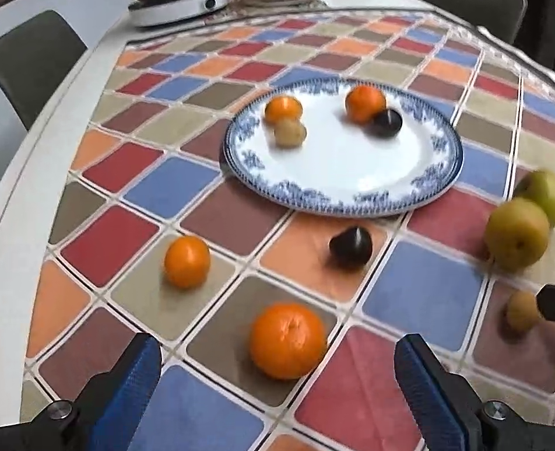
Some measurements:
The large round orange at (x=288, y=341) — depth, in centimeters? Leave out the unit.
16.8

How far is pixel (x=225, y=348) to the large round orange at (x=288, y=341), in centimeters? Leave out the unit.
5.1

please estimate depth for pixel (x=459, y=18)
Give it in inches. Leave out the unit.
28.2

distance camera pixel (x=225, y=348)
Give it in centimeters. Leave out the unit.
20.0

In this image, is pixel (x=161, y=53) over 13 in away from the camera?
yes

